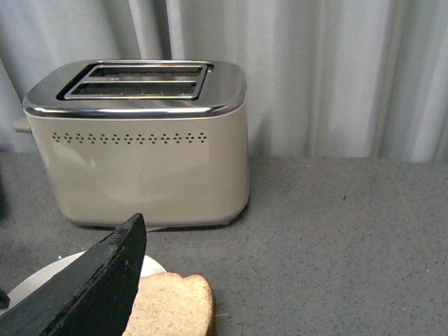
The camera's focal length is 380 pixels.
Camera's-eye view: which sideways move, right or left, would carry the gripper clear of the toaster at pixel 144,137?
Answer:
Right.
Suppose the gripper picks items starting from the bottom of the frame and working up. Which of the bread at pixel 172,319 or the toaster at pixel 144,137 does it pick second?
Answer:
The toaster.
